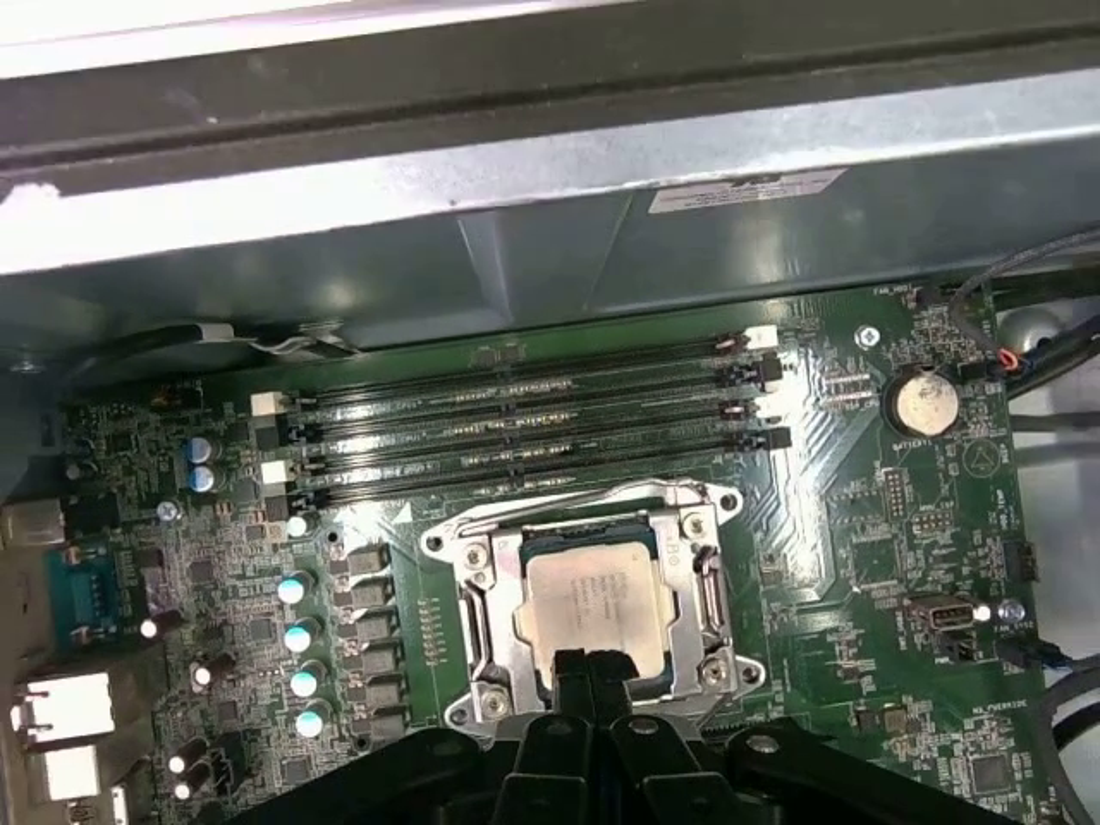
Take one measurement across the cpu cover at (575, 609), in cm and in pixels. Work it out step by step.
Actual size ≈ 8.2 cm
Opposite edges: (463, 624), (725, 590)
Size in pixels = √((725 - 463)² + (624 - 590)²) = 264 px
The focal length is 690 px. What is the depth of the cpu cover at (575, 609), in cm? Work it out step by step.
Distance = focal length · actual size / size in pixels = 690 · 8.2 / 264 = 21.4 cm
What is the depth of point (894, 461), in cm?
22.0
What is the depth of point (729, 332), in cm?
21.1
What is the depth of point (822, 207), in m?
0.13
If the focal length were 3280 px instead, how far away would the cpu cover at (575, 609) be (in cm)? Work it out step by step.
Distance = focal length · actual size / size in pixels = 3280 · 8.2 / 264 = 101.9 cm
